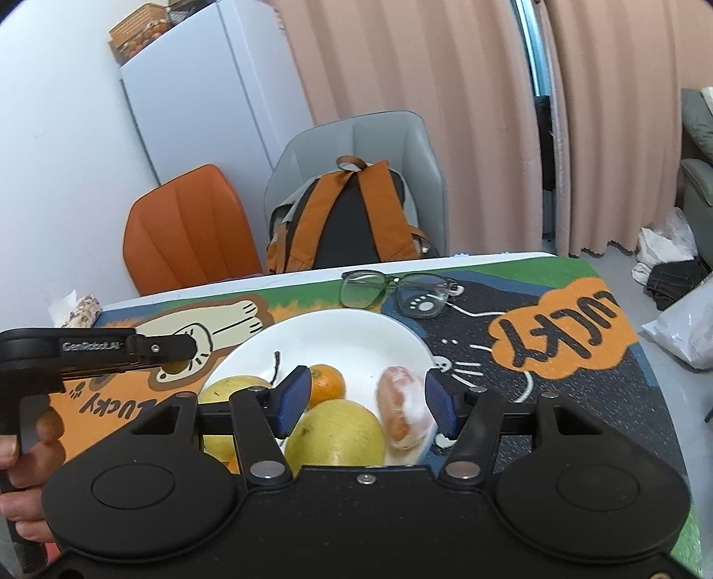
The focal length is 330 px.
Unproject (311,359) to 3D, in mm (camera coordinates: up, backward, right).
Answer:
(-61, -301, -50)

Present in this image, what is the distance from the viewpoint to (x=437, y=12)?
0.949 meters

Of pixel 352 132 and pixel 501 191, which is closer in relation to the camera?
pixel 352 132

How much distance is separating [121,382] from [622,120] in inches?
72.95

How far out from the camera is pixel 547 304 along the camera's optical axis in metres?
0.302

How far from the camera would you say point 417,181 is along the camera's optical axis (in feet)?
2.138

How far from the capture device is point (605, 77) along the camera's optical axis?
0.904 m

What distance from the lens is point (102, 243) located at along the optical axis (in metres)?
0.835

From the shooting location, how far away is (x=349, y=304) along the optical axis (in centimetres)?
38.3

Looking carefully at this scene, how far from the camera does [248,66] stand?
0.800m

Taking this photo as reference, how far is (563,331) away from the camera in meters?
0.269

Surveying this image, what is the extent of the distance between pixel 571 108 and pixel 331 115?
105.5 centimetres

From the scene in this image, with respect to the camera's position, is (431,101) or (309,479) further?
(431,101)

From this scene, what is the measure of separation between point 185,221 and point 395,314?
3.154 ft

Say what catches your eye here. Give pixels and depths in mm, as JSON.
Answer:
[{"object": "orange chair", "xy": [186, 226], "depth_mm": 1009}, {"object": "grey chair", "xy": [387, 138], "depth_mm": 696}, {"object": "orange-and-black backpack", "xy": [351, 222], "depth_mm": 658}, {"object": "larger", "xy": [334, 432], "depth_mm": 176}]

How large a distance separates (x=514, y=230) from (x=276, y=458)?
5.274 ft

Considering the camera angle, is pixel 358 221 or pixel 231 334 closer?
pixel 231 334

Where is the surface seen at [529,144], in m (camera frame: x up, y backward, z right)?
(0.642, -1.202, 0.700)
